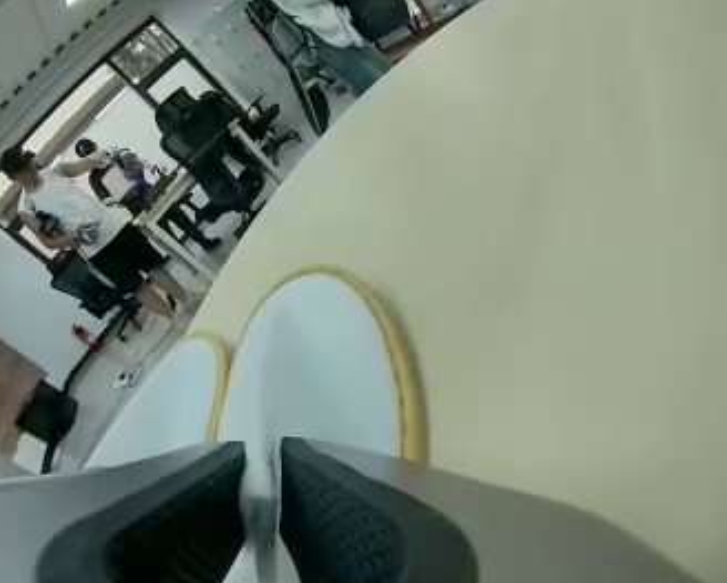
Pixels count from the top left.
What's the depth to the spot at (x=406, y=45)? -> About 10.3 feet
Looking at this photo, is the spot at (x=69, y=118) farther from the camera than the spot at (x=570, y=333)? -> Yes
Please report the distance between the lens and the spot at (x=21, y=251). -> About 8.6 feet
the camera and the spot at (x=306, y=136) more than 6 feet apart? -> Yes
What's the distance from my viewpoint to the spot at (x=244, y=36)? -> About 11.3 feet
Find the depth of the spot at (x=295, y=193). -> About 1.3 feet
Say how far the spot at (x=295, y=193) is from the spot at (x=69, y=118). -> About 15.0 feet
